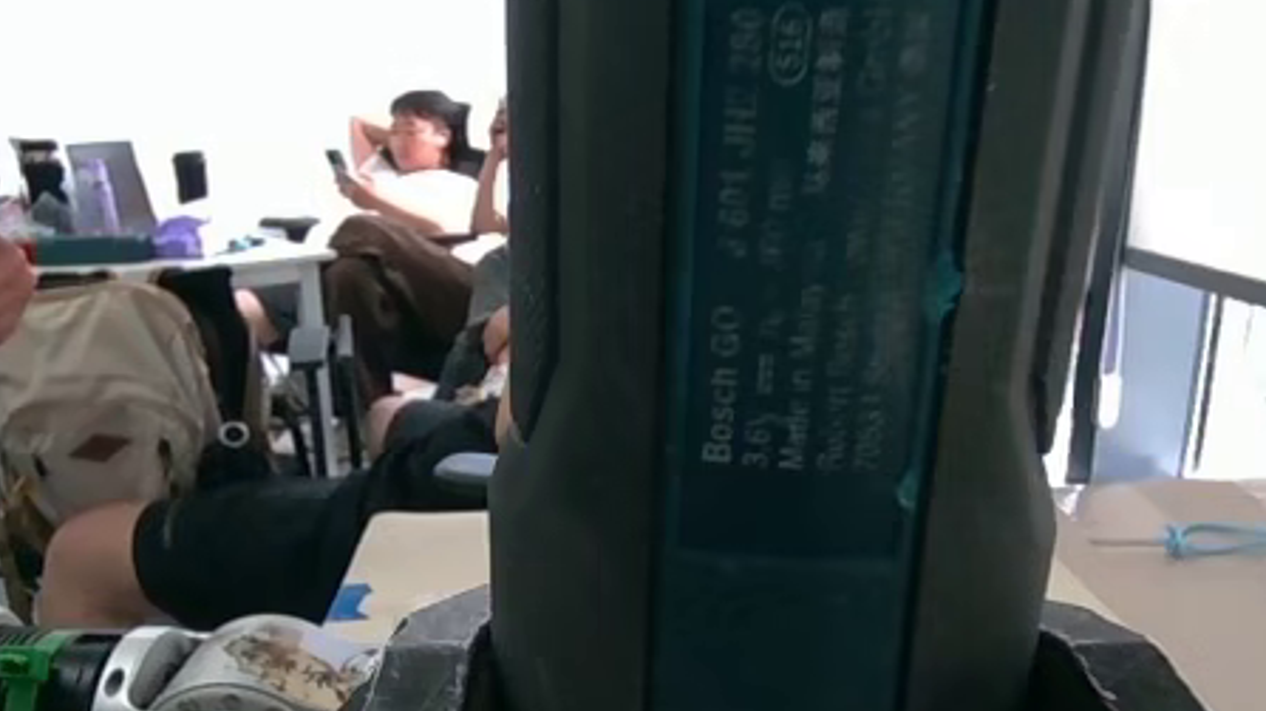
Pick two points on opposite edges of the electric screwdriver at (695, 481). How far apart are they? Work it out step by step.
True span ≈ 3.4 cm
Opposite edges: (497, 478), (1046, 489)
Span in the image = √((1046 - 497)² + (489 - 478)²) = 549 px
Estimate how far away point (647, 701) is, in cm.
6.7
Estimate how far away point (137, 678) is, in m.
0.315
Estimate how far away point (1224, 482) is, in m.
0.805
